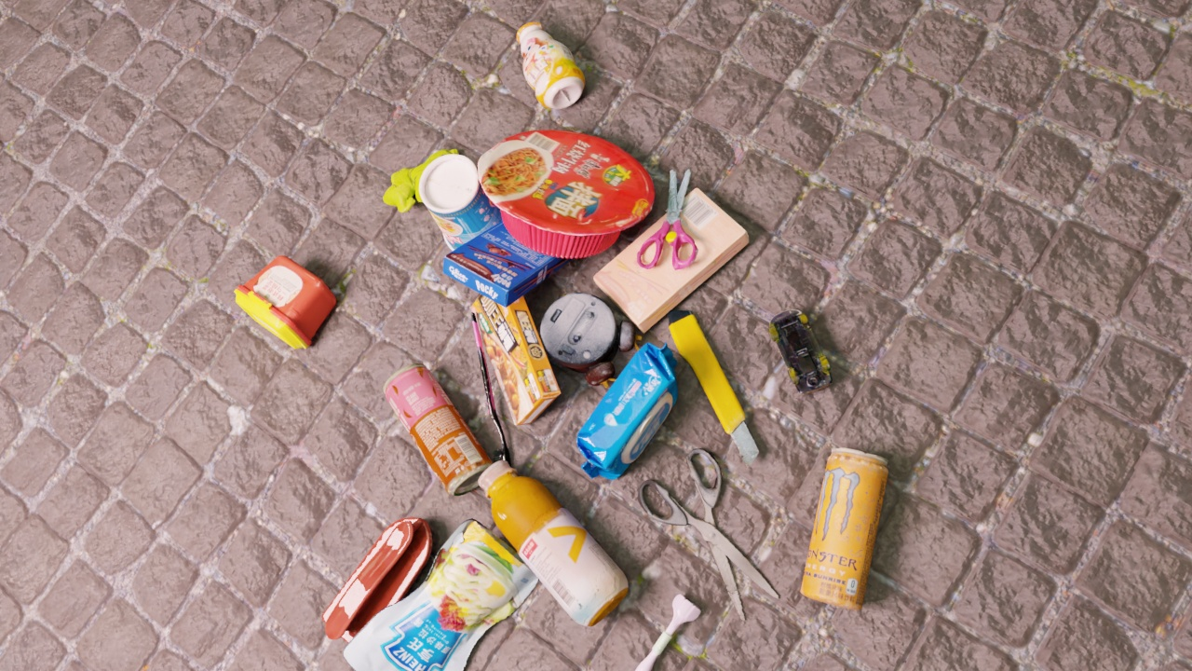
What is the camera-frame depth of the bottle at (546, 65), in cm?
103.2
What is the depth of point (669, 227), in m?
0.94
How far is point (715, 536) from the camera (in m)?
0.87
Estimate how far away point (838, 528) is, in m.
0.79
